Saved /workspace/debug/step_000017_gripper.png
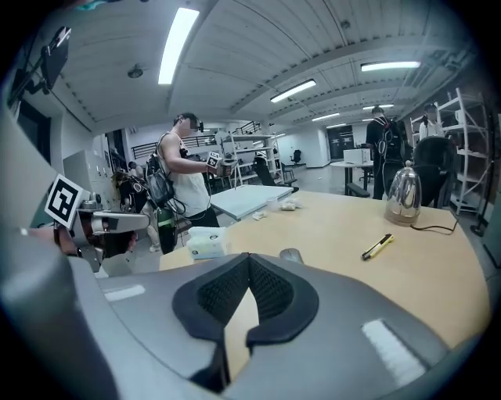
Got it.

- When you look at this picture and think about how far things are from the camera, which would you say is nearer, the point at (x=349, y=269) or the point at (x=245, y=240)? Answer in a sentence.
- Comparing how far the point at (x=349, y=269) and the point at (x=245, y=240) are from the camera, the nearer is the point at (x=349, y=269).
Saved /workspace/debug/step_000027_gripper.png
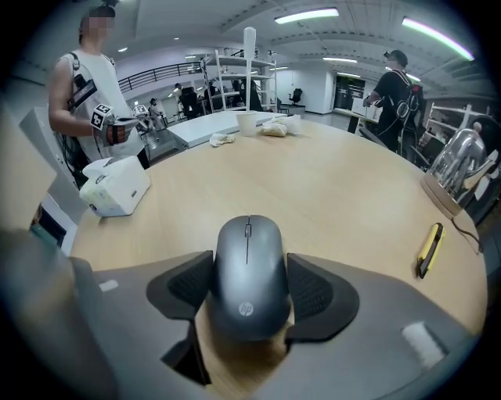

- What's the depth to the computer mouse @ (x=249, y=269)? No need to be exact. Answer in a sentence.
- The computer mouse @ (x=249, y=269) has a depth from the camera of 8 centimetres.
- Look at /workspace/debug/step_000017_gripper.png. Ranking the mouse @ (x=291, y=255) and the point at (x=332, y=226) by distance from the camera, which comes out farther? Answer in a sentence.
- Between the mouse @ (x=291, y=255) and the point at (x=332, y=226), the more distant from the lens is the point at (x=332, y=226).
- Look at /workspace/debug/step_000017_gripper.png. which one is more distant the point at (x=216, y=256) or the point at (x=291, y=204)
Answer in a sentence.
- Of the point at (x=216, y=256) and the point at (x=291, y=204), the more remote from the camera is the point at (x=291, y=204).
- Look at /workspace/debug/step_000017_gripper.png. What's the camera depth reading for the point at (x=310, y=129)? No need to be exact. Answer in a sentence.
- The point at (x=310, y=129) appears at a camera distance of 462 centimetres.
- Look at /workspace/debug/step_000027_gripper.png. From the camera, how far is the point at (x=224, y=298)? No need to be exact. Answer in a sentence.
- The point at (x=224, y=298) sits 7 centimetres from the camera.
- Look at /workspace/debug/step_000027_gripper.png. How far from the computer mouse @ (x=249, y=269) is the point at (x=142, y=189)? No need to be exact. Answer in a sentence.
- The straight-line distance between the point at (x=142, y=189) and the computer mouse @ (x=249, y=269) is 25 centimetres.
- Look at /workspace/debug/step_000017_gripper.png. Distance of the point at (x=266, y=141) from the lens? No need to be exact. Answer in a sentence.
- Relative to the camera, the point at (x=266, y=141) sits at a depth of 427 centimetres.
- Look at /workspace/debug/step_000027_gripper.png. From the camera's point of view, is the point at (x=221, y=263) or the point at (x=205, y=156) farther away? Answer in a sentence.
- Of the point at (x=205, y=156) and the point at (x=221, y=263), the one farther from the camera is the point at (x=205, y=156).
